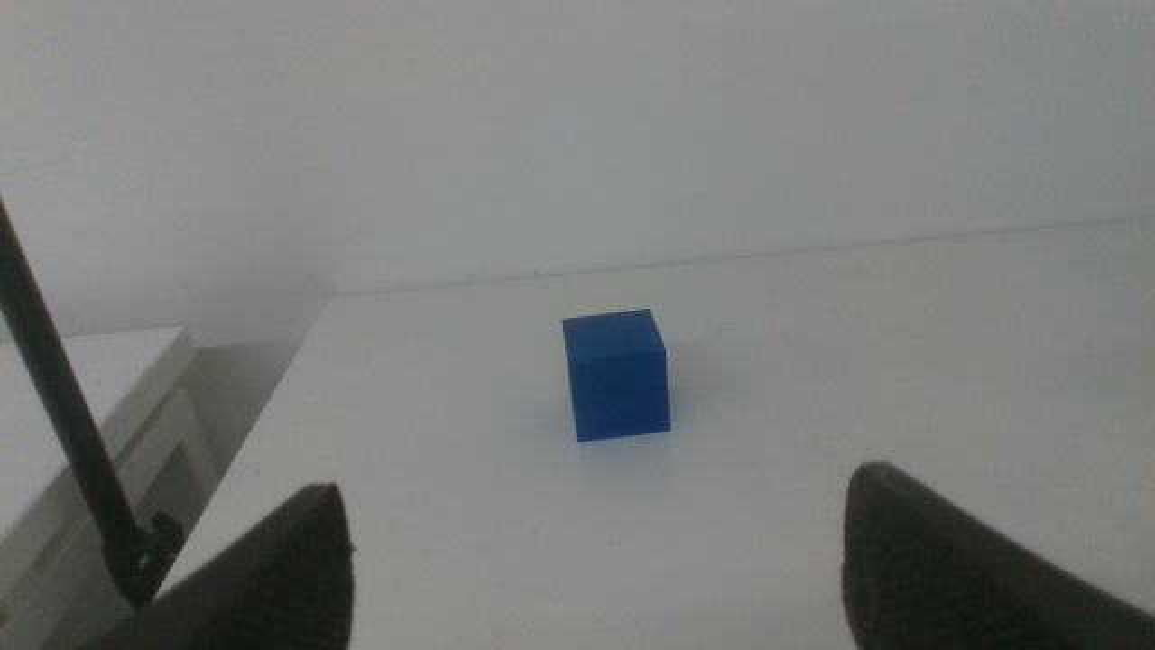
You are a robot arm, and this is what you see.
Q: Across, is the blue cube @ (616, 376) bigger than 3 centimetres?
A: yes
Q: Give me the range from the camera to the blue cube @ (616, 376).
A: 16.5 inches
